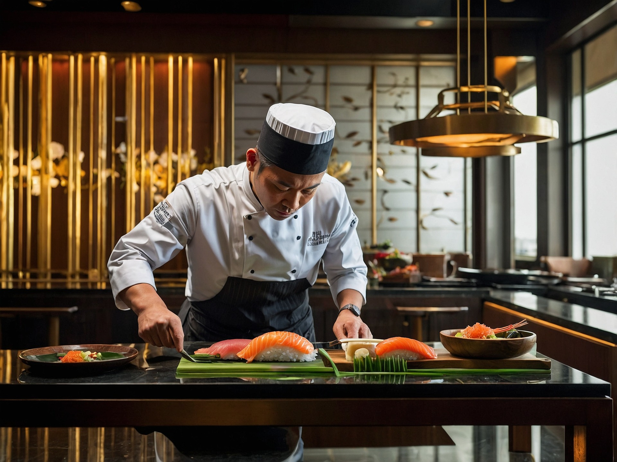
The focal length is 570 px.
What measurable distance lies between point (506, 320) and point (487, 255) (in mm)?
3661

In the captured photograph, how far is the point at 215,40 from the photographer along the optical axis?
248 inches

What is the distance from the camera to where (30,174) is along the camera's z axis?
614cm

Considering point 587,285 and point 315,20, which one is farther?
point 315,20

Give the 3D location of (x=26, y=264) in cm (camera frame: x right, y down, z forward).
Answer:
(-317, 38, 636)

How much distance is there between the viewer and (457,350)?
1.49 metres

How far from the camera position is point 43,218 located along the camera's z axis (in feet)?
20.6

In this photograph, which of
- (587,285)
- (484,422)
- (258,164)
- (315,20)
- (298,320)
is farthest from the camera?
(315,20)

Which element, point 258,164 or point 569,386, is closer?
point 569,386

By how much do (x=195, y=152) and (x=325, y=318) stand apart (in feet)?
11.3

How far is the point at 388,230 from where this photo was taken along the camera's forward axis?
22.1 ft

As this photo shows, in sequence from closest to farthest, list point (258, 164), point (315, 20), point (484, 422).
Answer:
point (484, 422) < point (258, 164) < point (315, 20)

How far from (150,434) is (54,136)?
16.0ft

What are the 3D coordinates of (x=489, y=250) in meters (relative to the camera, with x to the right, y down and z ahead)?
(2.16, 0.24, 6.76)

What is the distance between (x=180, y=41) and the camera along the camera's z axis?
6258 mm

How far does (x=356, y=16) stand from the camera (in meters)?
5.95

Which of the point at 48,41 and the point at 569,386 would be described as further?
the point at 48,41

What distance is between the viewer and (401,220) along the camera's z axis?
6750mm

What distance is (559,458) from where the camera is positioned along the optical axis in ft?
7.73

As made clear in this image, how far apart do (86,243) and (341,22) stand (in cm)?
373

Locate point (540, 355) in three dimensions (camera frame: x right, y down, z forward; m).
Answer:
(0.64, 0.34, 1.56)

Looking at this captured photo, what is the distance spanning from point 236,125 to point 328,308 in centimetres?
349

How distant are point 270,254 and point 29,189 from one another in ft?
16.7
